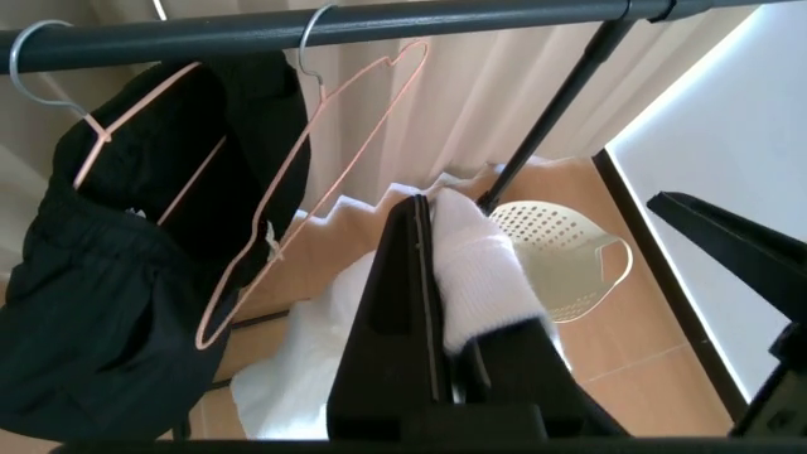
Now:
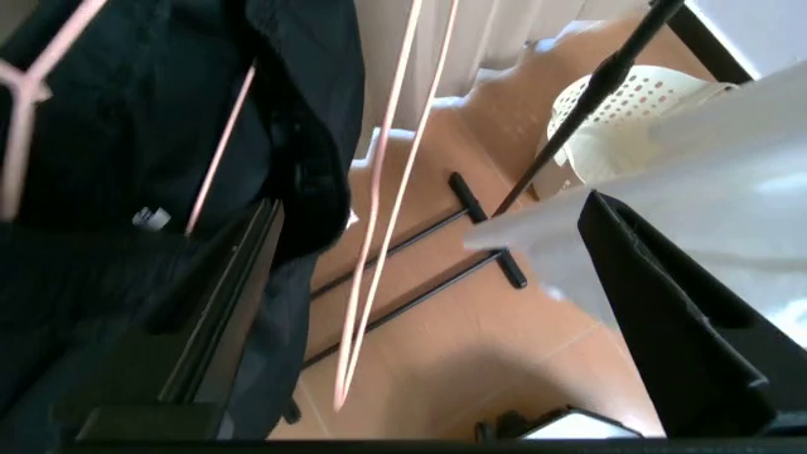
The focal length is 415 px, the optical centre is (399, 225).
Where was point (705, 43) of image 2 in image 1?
[626, 203]
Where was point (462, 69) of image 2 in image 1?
[423, 168]
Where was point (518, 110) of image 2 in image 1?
hidden
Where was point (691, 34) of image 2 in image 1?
[617, 193]
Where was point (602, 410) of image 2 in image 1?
out of view
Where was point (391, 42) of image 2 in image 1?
[366, 132]
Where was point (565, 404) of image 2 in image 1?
out of view
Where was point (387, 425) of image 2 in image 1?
out of view
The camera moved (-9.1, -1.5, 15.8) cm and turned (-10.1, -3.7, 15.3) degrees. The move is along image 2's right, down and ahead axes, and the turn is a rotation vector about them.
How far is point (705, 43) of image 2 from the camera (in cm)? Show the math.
Match in image 1: (626, 203)
Lens distortion: small
Corrected for the turn = (626, 203) rotated by (10.1, 3.7, -15.3) degrees = (646, 58)
Parallax in x = 646 - 705 = -59 px
Pixels from centre = 646 - 399 = 247 px
Depth = (focal length · move right - pixels from centre · move ahead) / parallax = (415 · (-9.1) - 247 · 15.8) / (-59) = (-3776.5 - 3902.6) / (-59) = -7679.1 / (-59) = 130.2 cm
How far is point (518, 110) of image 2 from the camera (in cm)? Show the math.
Match in image 1: hidden, so can't triangulate
Depth ≈ 134.3 cm
